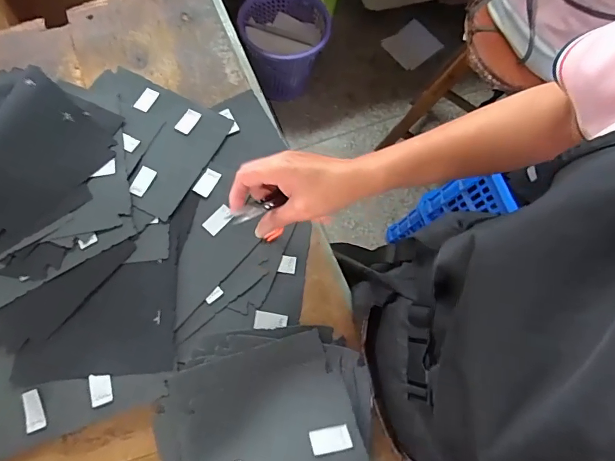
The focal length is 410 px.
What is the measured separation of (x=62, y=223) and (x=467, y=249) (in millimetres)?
426

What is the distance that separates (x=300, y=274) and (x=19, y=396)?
0.319 meters

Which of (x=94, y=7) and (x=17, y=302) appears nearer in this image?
(x=17, y=302)

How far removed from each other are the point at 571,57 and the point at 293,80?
3.719 ft

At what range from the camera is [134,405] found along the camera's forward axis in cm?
41.8

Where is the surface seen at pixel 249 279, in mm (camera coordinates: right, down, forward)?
(-69, 55, 478)

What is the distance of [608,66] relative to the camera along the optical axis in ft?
0.920

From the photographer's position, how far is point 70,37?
55.0 cm

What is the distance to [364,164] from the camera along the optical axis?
356 mm

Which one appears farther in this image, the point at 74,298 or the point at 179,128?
the point at 179,128

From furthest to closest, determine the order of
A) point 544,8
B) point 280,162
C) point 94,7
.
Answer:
point 544,8, point 94,7, point 280,162

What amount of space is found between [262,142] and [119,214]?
202mm

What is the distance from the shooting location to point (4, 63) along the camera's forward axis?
1.741 ft

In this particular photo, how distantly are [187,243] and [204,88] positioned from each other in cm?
23.0

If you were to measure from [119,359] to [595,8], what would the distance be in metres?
0.834

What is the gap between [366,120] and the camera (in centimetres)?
147.0

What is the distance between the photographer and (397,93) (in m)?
1.546

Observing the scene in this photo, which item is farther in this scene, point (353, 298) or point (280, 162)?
point (353, 298)

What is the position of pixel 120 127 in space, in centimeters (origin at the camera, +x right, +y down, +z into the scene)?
(-24.5, -13.6, 50.2)

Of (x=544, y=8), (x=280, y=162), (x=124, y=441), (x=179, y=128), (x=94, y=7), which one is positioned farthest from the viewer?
(x=544, y=8)

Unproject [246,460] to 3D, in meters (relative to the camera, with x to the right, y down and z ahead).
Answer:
(-0.060, 0.215, 0.408)

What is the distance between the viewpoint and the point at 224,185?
0.506 meters

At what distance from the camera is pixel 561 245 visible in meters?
0.217
